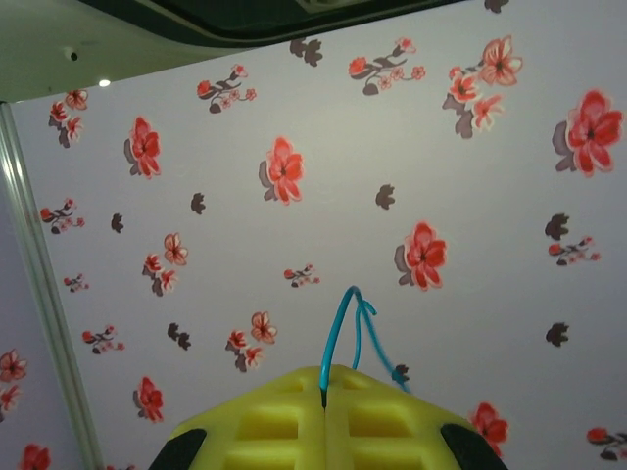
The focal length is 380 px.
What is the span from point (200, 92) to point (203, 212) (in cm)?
22.5

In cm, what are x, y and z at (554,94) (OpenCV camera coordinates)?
(34.5, -20.5, 54.7)

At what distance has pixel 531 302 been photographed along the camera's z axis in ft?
2.011

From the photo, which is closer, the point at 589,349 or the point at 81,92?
the point at 589,349

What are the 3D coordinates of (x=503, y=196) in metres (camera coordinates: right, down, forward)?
(0.293, -0.062, 0.594)

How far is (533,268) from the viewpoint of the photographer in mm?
603

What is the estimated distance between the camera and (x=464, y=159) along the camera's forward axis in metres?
0.600

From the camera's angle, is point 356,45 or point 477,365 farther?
point 477,365

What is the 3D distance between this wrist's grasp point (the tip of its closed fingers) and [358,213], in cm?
58.2

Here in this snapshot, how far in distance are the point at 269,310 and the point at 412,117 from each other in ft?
1.450

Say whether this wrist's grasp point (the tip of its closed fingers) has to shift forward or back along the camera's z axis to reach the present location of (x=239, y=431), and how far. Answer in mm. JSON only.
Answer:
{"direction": "back", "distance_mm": 26}

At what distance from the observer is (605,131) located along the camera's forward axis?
0.538 meters

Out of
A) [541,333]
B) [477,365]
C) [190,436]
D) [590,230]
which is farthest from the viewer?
[477,365]

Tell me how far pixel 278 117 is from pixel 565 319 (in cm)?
58.0

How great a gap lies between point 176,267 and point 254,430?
771 mm

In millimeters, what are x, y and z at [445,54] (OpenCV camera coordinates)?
(197, -277, 578)

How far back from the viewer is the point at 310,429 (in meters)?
0.065

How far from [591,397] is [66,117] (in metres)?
1.110

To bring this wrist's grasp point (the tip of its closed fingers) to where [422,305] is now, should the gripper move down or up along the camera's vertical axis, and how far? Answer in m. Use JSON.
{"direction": "down", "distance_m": 0.084}

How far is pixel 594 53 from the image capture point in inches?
20.63

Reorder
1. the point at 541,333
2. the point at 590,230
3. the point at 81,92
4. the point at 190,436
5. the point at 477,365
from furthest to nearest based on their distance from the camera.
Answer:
the point at 81,92
the point at 477,365
the point at 541,333
the point at 590,230
the point at 190,436

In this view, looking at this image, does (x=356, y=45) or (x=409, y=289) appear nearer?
(x=356, y=45)

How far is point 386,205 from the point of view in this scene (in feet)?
2.129

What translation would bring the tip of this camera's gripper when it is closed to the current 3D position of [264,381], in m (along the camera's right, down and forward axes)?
(-0.110, 0.266, 0.696)

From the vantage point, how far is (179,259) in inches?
30.91

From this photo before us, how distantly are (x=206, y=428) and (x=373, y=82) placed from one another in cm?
62.8

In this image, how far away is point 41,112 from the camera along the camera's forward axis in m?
0.800
